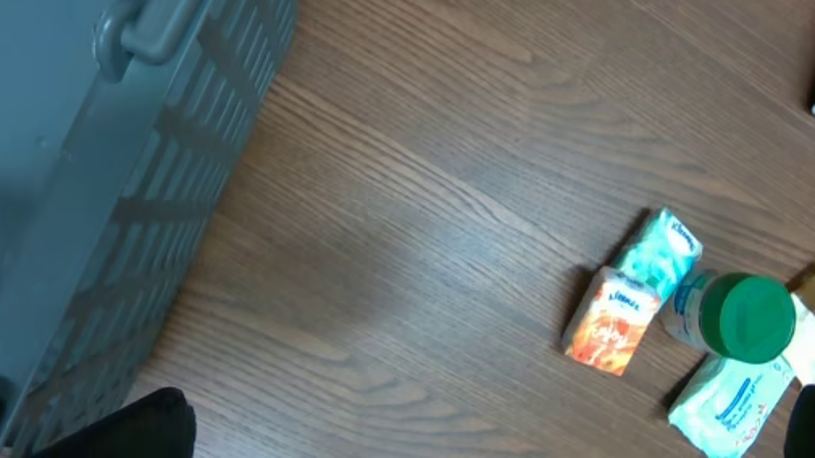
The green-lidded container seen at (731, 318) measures 62 mm across.
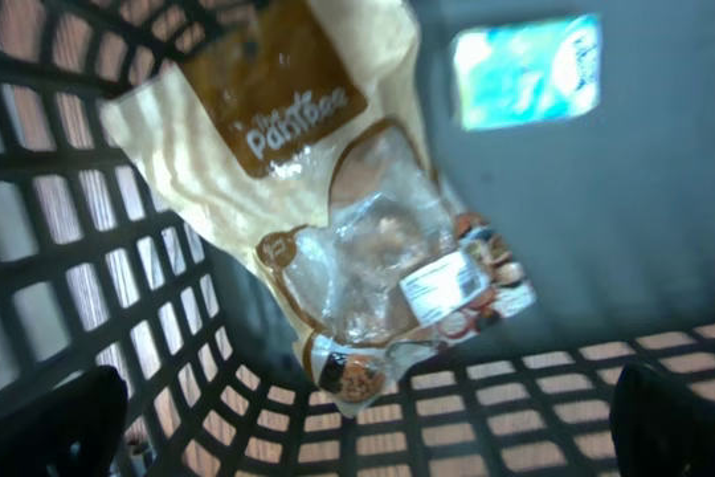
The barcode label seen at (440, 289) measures 46 mm across.
